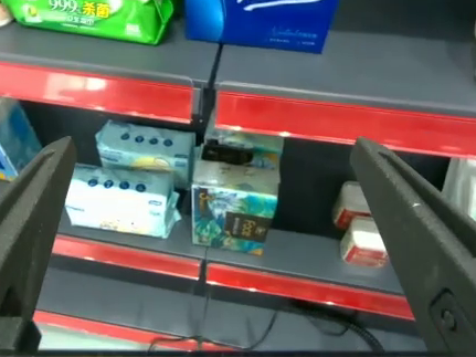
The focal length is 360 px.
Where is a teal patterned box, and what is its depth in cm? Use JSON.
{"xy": [234, 190], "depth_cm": 53.6}
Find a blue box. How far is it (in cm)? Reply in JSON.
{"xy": [261, 1], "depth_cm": 37.3}
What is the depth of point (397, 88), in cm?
36.0
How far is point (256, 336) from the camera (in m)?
0.919
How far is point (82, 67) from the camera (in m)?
0.382
